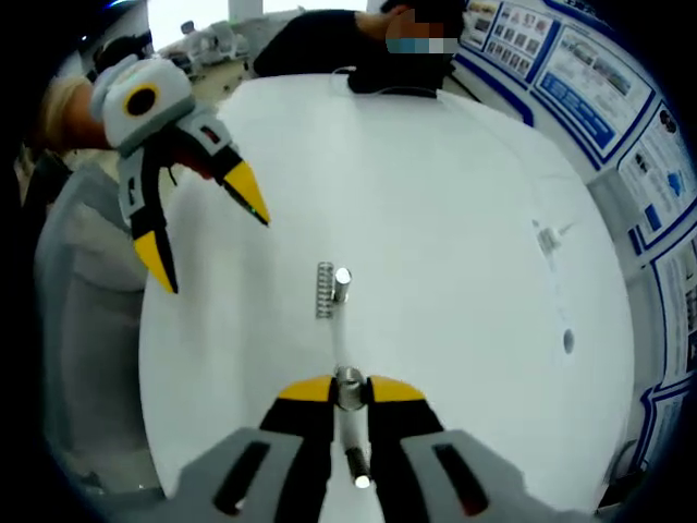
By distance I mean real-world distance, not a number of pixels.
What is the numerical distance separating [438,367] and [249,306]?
196 mm

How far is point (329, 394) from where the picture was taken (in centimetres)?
8.4

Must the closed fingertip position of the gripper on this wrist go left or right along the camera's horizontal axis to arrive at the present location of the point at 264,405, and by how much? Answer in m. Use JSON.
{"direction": "left", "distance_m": 0.085}

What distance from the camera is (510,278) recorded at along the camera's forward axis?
255 millimetres

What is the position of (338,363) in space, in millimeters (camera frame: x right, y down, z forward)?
(-13, 86, 197)

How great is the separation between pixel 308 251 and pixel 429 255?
0.442ft

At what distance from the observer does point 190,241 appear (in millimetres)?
224

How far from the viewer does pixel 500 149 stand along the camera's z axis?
1.271ft

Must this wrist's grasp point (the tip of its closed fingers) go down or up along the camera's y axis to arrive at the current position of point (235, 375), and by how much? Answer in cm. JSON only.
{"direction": "down", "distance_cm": 3.8}

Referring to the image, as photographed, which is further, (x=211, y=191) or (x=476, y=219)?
(x=476, y=219)

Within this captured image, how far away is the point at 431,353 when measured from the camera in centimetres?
20.9

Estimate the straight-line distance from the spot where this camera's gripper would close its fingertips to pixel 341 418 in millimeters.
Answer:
91

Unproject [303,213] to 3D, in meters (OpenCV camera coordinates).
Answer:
(-0.056, -0.064, 0.254)

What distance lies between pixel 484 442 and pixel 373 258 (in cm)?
25.4

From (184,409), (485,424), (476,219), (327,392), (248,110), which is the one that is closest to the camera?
(327,392)

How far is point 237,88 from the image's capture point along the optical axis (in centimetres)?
39.0

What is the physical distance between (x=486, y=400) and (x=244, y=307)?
0.907ft

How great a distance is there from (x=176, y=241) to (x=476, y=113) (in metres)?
0.719

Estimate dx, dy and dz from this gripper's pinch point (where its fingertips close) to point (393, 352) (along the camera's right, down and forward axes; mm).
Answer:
(35, 18, 80)

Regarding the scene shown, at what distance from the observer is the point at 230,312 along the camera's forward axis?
0.661 feet

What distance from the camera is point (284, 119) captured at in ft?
1.085

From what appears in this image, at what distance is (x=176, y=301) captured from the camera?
0.196 m

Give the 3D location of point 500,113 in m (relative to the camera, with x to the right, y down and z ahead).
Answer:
(0.490, -0.513, 0.508)

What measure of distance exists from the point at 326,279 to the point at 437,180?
22.1 cm

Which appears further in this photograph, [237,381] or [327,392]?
[237,381]

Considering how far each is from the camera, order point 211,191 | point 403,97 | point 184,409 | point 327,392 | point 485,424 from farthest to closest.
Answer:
1. point 403,97
2. point 211,191
3. point 485,424
4. point 184,409
5. point 327,392

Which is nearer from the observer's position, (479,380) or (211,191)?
(479,380)
